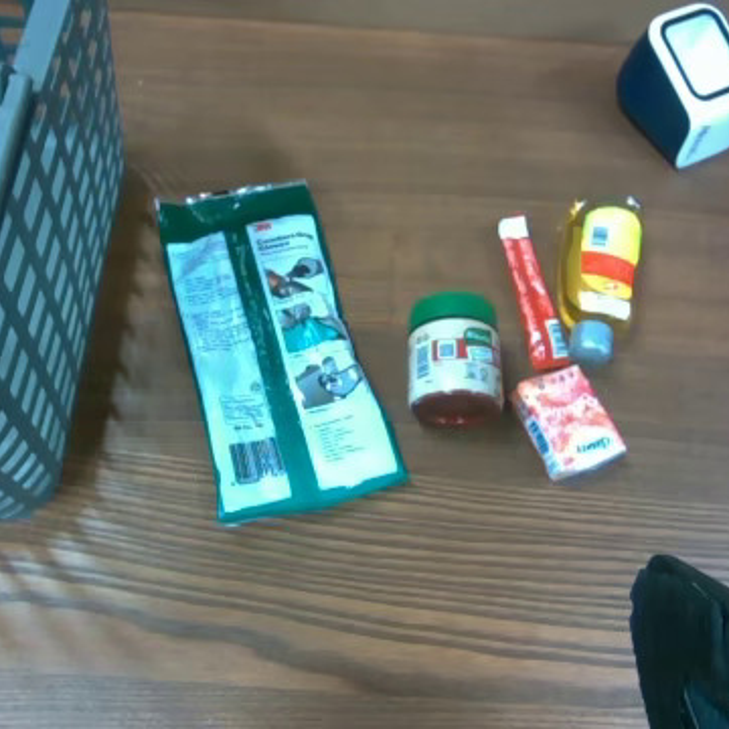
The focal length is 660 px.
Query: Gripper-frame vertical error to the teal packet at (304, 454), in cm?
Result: down: 19.5
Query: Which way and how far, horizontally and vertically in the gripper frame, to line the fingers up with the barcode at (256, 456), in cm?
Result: left: 2.6, then down: 19.5
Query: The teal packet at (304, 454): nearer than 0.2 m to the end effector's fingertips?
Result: no
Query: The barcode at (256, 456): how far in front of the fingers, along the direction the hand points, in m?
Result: 0.326
